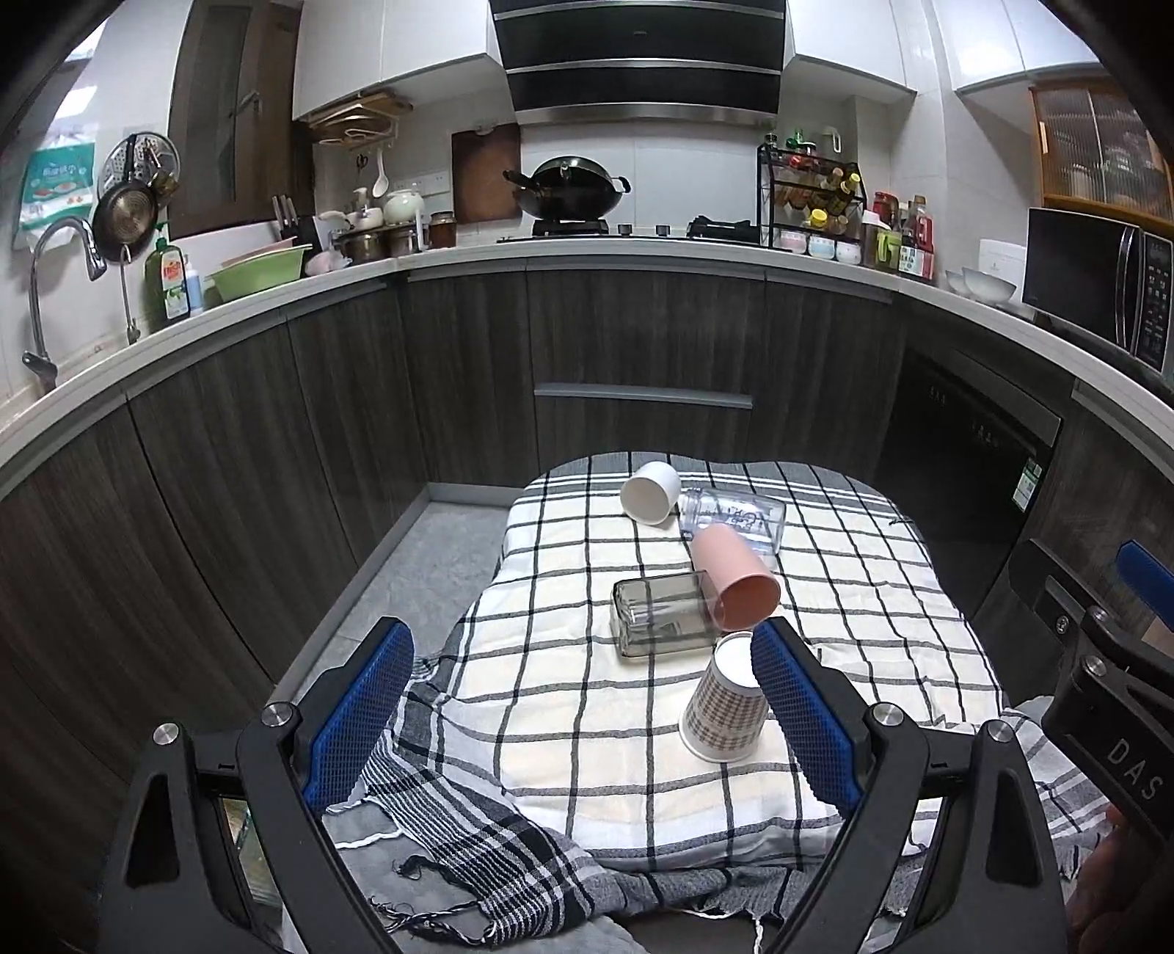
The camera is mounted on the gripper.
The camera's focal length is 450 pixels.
In this wrist-camera image, is the brown-and-white checked paper cup located at <723, 717> farther from the camera than the white cup located at <650, 494> or closer to it?
closer

Looking at this image, is the white cup located at <650, 494> too wide for a gripper whose fingers open to 20 cm?
no

The brown-and-white checked paper cup located at <723, 717> remains still. In the picture, must the white cup located at <650, 494> travel down or up to get to it?
down

